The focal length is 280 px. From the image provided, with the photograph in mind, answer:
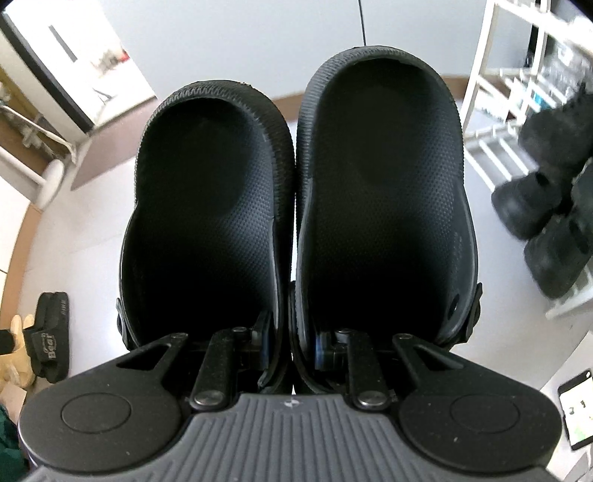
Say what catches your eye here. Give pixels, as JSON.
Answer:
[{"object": "white rack", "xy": [493, 84]}, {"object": "phone", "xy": [577, 409]}]

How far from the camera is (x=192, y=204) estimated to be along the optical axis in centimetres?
14.3

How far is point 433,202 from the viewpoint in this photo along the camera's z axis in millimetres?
134

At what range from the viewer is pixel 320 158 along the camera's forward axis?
0.413 ft

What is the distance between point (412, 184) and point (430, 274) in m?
0.05

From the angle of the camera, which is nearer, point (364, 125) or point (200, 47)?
point (364, 125)

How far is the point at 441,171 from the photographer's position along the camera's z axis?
0.429 ft

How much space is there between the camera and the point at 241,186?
0.14 m

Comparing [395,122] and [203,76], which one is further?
[203,76]

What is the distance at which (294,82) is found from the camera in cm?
50.9

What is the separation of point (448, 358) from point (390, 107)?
118 mm

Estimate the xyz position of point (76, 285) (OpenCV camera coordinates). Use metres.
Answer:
(-0.642, 0.122, 0.611)

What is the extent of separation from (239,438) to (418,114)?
0.502 feet

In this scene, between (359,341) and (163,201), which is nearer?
(359,341)

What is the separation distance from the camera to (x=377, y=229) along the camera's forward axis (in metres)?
0.14

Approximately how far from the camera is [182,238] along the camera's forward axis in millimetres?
143

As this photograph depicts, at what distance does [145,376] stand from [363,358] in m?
0.06

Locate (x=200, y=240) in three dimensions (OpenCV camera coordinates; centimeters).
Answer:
(-5.2, -0.1, 14.5)
